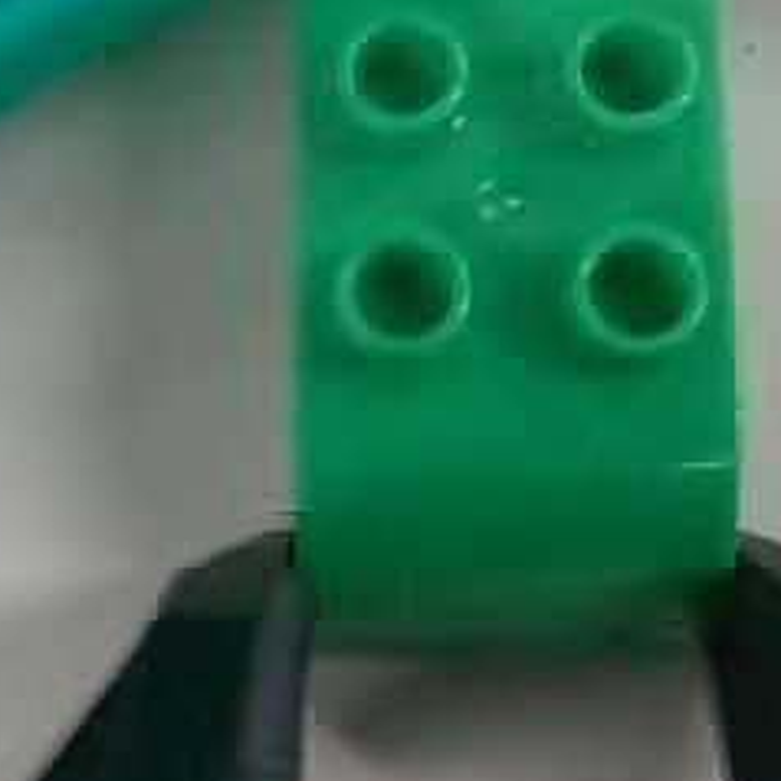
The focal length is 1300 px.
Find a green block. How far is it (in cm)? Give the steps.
Location: (520, 415)
Endpoints: (300, 278), (730, 278)
Apparent size = 730 - 300 = 430 px
Physical size ~ 2.9 cm
Distance = focal length * physical size / apparent size = 1300 * 2.9 / 430 = 8.8 cm
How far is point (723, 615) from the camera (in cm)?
9.4
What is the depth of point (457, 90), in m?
0.087
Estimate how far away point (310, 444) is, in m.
0.090
